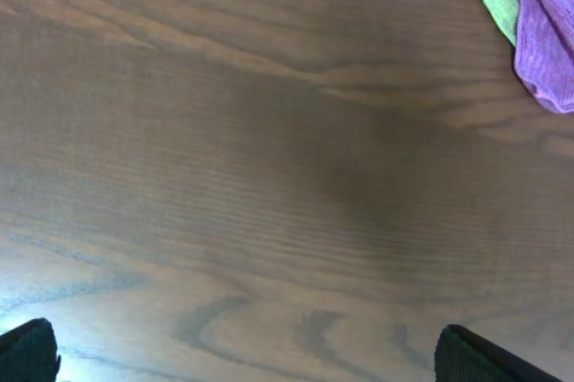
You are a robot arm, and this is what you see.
Teleop check: in the wrist view, should I jog up or down to line up with the cloth seen at (504, 18), and how far in meters? Return JSON. Positive means up.
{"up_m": 0.083}
Would you say the cloth seen at (504, 18) is left or right of the gripper? Return JSON.
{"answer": "right"}
Find the depth of the cloth seen at (504, 18). Measure in meters. Return JSON.
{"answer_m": 0.366}
